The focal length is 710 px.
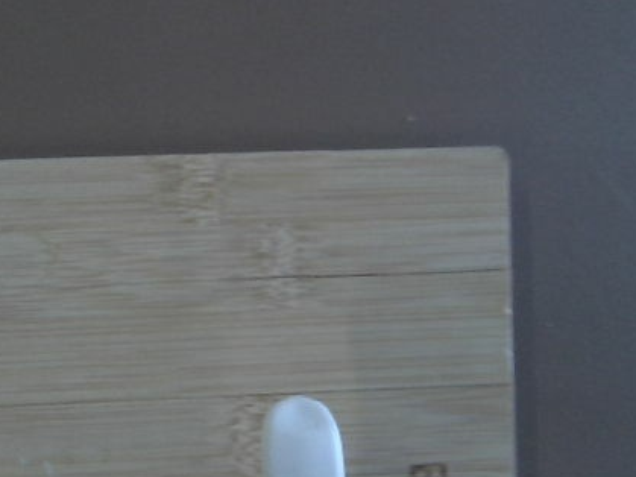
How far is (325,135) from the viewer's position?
20.7cm

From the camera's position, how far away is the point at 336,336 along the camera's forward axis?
0.191m

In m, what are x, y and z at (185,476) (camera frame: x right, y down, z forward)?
(-0.035, 0.063, 0.181)

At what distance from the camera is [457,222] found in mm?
199

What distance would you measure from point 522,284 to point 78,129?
0.442 ft

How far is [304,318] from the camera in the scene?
19.0 centimetres

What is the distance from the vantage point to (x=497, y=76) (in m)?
0.215

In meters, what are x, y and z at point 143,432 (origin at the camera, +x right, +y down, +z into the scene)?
(-0.046, 0.051, 0.181)

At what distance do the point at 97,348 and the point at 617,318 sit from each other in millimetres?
148

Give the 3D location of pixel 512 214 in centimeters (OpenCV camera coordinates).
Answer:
(5.6, -0.7, 21.1)

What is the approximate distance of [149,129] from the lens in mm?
200

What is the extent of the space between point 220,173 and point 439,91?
2.76 inches

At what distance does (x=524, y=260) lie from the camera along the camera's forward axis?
0.688 feet

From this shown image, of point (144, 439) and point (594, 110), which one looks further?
point (594, 110)

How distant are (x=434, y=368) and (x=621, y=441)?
61 millimetres

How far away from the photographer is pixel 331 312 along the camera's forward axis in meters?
0.192

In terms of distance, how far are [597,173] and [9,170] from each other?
0.167 metres

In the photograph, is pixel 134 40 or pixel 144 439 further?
pixel 134 40

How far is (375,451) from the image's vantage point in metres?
0.190

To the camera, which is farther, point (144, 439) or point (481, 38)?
point (481, 38)

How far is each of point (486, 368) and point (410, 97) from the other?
0.263ft
